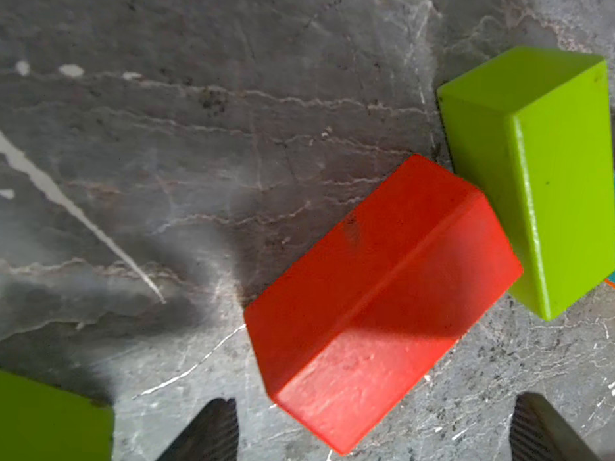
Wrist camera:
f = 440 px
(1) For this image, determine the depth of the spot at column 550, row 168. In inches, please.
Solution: 3.6 in, roughly.
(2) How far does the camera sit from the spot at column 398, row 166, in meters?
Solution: Roughly 0.115 m from the viewpoint.
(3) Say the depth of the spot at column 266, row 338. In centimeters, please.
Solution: Close to 10.4 cm.
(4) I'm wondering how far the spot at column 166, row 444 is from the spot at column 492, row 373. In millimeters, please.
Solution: Just about 110 mm.
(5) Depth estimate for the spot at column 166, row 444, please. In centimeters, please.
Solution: It's roughly 12.6 cm from the lens.
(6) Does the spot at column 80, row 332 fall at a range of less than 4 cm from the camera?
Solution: Nope.
